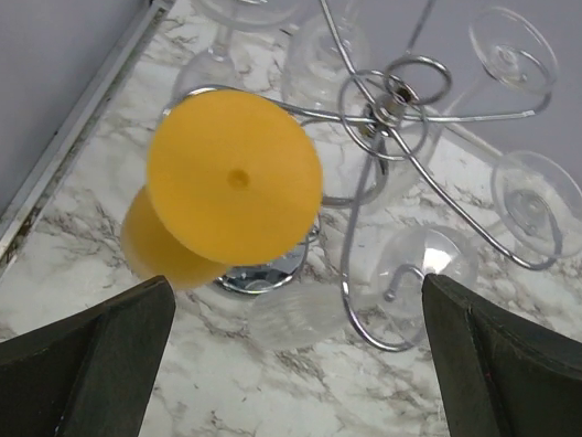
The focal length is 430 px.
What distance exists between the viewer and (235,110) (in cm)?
18.7

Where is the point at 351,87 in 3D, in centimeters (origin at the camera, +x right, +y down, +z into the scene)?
(3.3, -7.2, 23.8)

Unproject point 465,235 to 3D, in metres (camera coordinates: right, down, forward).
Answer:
(0.265, 0.026, 0.639)

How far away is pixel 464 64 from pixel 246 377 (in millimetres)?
507

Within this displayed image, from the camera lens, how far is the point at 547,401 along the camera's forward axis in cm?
6.7

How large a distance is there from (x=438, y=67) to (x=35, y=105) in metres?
0.41

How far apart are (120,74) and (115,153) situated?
0.11m

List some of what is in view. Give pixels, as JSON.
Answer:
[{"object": "silvery wire rack", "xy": [387, 100]}]

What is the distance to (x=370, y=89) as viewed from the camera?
238mm

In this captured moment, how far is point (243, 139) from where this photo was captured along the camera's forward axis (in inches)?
7.33

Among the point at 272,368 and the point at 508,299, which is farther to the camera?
the point at 508,299

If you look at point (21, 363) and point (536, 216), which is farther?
point (536, 216)

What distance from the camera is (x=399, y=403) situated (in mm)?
536

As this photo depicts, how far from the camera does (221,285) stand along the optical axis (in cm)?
48.9

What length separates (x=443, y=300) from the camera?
12.3 centimetres

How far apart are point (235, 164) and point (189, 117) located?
0.03 m

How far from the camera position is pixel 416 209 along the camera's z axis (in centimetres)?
62.4

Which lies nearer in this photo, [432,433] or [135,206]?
[135,206]
